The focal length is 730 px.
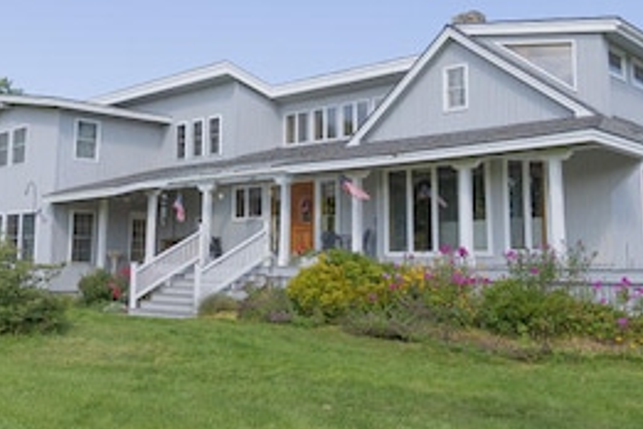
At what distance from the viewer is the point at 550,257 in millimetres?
12058

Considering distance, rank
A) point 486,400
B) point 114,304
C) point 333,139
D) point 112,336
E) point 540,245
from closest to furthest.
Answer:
point 486,400
point 112,336
point 540,245
point 114,304
point 333,139

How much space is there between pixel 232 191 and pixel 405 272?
9.60m

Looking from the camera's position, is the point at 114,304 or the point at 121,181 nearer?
the point at 114,304

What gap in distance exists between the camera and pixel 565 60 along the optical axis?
17.2m

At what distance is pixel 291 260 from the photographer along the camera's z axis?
17894mm

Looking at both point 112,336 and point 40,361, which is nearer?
point 40,361

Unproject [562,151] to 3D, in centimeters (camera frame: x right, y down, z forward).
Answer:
(465, -124, 1406)

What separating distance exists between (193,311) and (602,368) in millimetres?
9163

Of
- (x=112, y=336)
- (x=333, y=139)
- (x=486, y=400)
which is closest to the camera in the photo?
(x=486, y=400)

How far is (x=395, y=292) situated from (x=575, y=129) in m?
4.51

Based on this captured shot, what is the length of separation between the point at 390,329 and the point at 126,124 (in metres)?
16.2

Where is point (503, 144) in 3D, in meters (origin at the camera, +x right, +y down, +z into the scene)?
(3.54, -1.39, 14.18)

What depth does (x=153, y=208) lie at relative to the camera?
2183 cm

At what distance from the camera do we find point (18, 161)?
2491 cm

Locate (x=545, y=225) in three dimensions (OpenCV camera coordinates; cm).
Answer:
(466, 20, 1530)

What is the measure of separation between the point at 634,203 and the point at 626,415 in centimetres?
963

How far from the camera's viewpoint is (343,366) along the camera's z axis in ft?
31.9

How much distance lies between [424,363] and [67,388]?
4606mm

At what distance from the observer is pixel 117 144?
81.7 feet

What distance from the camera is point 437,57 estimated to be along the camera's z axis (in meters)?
17.4

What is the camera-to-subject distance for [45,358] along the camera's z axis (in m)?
10.2

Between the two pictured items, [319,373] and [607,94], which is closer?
[319,373]
